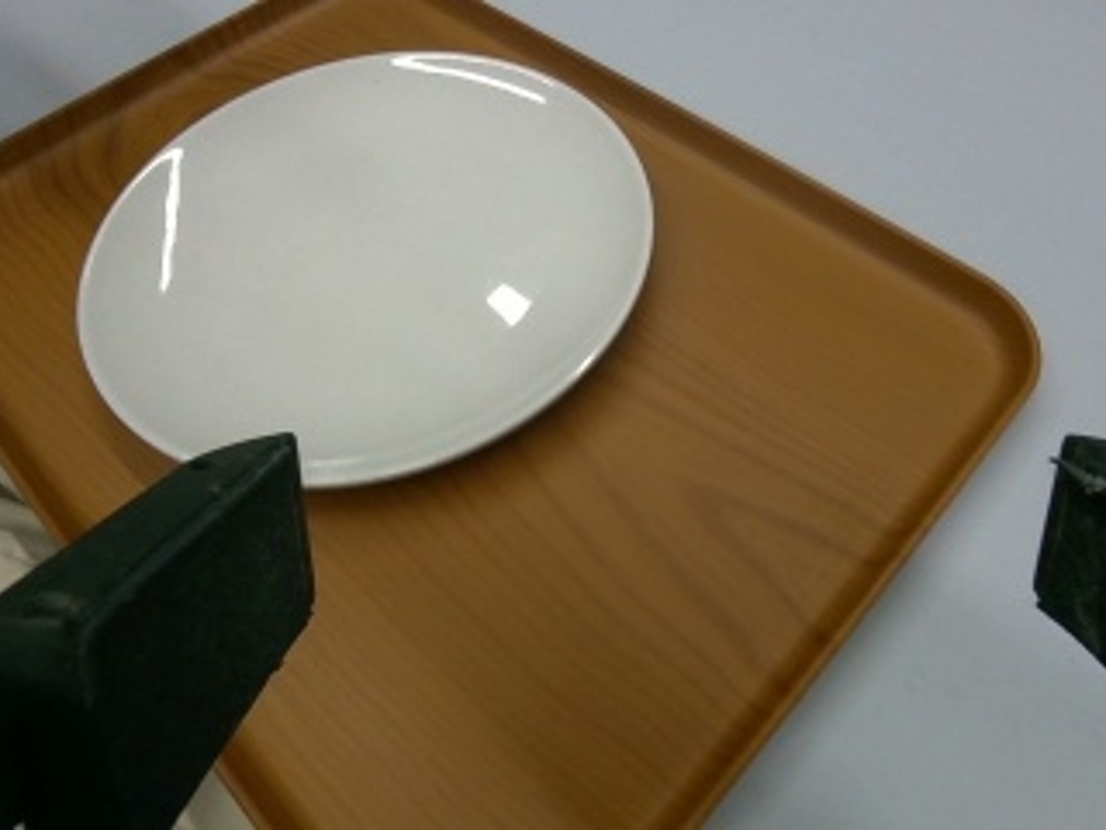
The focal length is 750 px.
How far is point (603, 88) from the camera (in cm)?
32.3
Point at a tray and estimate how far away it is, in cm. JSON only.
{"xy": [775, 451], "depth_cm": 23.5}
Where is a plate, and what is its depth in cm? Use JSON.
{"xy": [357, 243], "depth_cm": 28.6}
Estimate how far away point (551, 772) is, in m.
0.193
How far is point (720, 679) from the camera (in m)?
0.202
